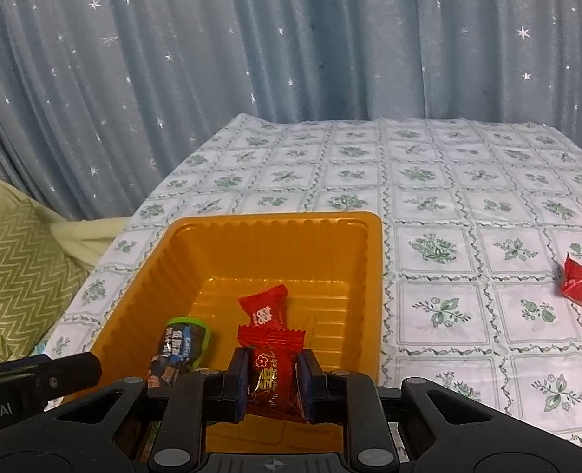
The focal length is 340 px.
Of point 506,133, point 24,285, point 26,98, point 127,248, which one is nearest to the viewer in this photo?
point 127,248

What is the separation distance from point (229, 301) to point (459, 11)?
76.4 cm

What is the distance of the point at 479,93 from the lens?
695mm

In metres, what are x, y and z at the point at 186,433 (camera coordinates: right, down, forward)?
(-0.021, 0.040, 0.060)

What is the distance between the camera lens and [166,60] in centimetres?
75.7

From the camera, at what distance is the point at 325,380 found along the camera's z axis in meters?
0.097

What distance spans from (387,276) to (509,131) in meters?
0.528

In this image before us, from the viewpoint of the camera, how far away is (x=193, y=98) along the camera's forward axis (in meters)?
0.819

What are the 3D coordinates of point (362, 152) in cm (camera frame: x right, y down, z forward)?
(12.4, -14.7, 58.5)

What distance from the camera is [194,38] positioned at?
716 mm

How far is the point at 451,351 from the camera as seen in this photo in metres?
0.257

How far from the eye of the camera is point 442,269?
1.095ft

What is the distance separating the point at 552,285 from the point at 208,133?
828mm

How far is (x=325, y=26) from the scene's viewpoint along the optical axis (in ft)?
2.307

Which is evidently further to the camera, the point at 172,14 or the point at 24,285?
the point at 24,285

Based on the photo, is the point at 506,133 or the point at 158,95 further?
the point at 158,95

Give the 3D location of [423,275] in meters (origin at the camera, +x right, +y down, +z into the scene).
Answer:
(0.134, 0.037, 0.332)

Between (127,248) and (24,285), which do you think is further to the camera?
(24,285)

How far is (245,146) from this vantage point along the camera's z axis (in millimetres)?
685

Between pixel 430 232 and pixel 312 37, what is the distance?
569mm

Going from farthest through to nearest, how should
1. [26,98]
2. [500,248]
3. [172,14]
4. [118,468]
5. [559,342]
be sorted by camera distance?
[26,98] > [172,14] > [500,248] > [559,342] > [118,468]

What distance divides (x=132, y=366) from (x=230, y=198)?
0.306 m

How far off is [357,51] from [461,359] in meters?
0.692
